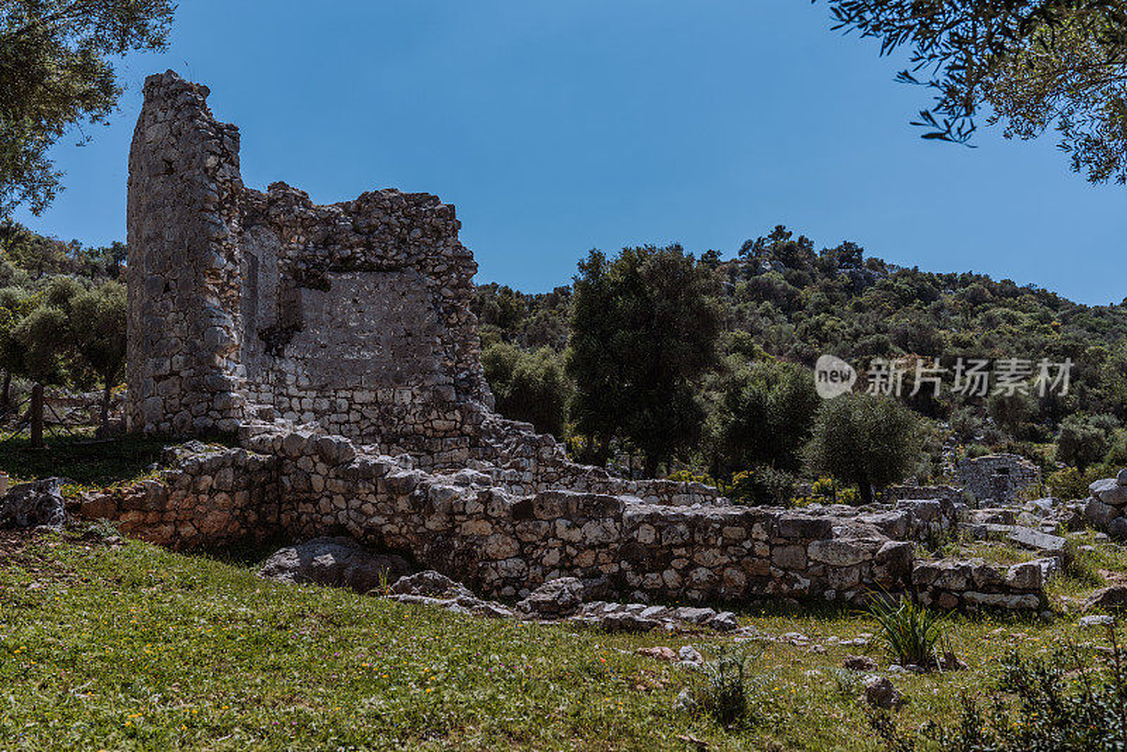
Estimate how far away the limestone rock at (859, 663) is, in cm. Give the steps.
Edge pixels: (842, 662), (876, 664)
True size ≈ 33.0 cm
Size in the image = √((876 - 842)² + (664 - 662)²) = 34 px
Focal length ≈ 690 px
Depth = focal length · true size / size in the image = 690 · 33.0 / 34 = 669.7 cm
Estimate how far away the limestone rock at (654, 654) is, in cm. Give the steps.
Edge pixels: (637, 650), (676, 654)
True size ≈ 37.3 cm
Size in the image = √((676 - 637)² + (654 - 650)²) = 39 px
Depth = focal length · true size / size in the image = 690 · 37.3 / 39 = 659.9 cm
